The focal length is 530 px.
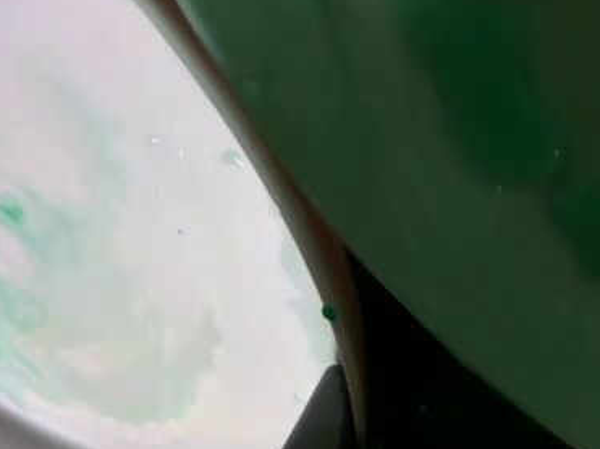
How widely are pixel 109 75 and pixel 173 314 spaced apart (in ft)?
0.156

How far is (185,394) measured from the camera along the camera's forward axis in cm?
12.0

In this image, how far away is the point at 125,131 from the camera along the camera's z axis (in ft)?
0.275

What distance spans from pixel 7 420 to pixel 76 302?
7.5 centimetres

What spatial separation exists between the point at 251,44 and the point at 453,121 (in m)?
0.027

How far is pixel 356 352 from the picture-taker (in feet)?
0.282

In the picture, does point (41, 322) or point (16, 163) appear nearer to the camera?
point (16, 163)

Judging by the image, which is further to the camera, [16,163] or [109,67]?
[16,163]

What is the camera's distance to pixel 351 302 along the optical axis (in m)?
0.084

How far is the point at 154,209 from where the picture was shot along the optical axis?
9.1 cm

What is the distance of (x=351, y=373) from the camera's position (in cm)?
8.5

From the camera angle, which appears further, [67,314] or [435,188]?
[67,314]

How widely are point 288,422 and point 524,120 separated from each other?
80 mm

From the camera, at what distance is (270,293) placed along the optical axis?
0.297ft

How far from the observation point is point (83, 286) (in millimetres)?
114

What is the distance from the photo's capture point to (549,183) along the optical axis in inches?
2.30

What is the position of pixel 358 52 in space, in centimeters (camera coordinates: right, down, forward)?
(0.7, -2.0, 6.0)

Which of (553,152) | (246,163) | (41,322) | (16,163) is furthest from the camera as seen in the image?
(41,322)

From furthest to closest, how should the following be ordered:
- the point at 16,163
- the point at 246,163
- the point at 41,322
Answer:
the point at 41,322 → the point at 16,163 → the point at 246,163

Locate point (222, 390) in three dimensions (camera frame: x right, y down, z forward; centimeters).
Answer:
(-1.6, 3.5, 11.3)

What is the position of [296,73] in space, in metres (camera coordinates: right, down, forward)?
(0.000, -0.019, 0.065)

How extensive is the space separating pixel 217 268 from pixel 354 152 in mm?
37

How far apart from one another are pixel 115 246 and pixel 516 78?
77 mm
